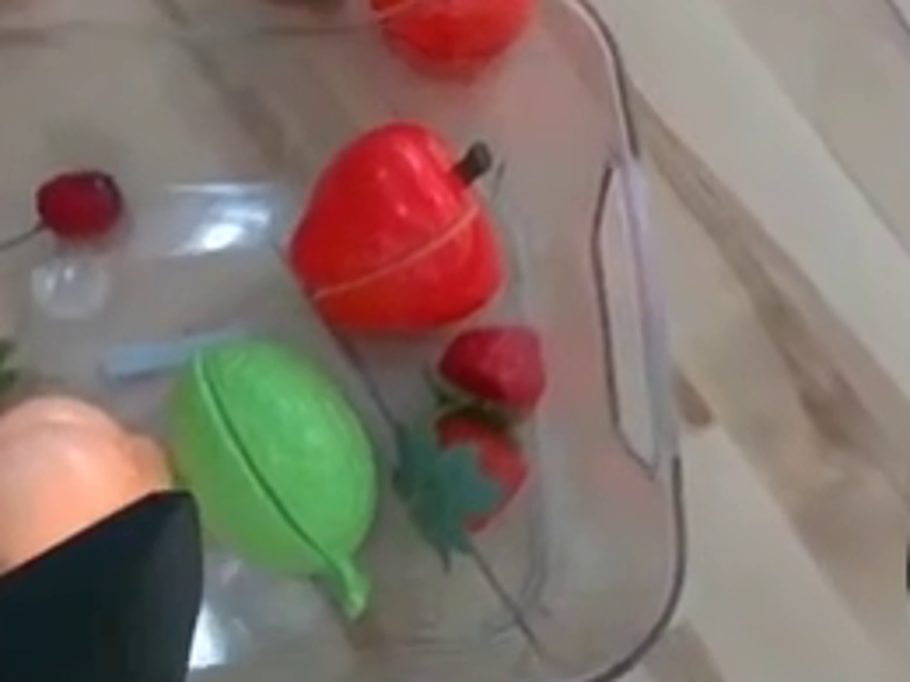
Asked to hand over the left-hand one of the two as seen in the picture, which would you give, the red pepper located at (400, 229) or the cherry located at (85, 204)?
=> The cherry.
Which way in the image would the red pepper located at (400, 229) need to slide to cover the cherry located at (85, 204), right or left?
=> Left.
